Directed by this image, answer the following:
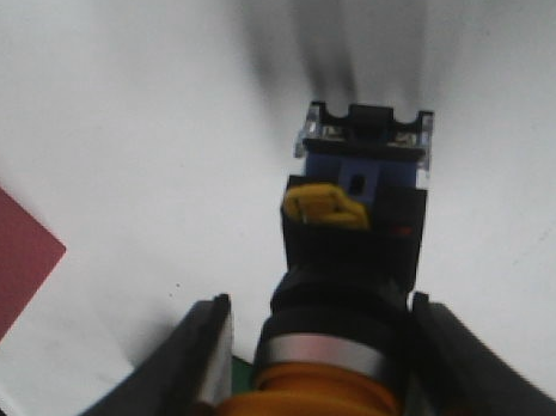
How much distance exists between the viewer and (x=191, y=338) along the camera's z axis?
102 mm

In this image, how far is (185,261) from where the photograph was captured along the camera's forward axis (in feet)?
0.730

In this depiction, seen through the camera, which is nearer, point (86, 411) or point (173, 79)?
point (86, 411)

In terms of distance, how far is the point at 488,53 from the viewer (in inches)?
5.42

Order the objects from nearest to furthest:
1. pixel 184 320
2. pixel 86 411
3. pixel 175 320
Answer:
pixel 86 411 → pixel 184 320 → pixel 175 320

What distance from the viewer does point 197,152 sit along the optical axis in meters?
0.187

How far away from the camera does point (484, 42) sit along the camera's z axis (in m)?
0.136

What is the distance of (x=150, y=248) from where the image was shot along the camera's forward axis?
223 mm

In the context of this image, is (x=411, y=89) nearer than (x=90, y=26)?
Yes

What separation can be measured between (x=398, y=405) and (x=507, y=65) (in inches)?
3.37

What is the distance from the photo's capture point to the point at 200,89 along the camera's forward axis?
17.1 cm

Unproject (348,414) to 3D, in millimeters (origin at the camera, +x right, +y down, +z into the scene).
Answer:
(11, 31, 87)

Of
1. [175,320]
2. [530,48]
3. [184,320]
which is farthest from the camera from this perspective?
[175,320]

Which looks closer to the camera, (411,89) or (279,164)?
(411,89)

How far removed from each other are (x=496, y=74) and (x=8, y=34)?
0.140 m

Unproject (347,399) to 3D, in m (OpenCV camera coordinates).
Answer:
(0.011, 0.031, 0.096)

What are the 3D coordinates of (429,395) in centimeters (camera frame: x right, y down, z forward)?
(2.6, 3.2, 9.8)

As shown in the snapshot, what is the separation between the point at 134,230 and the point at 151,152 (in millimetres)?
39

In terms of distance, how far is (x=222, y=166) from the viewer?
0.613ft

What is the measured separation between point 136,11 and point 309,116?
66 mm

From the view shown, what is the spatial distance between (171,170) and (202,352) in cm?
10.5

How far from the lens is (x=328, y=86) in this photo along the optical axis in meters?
0.157

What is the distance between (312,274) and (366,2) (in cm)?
7.0
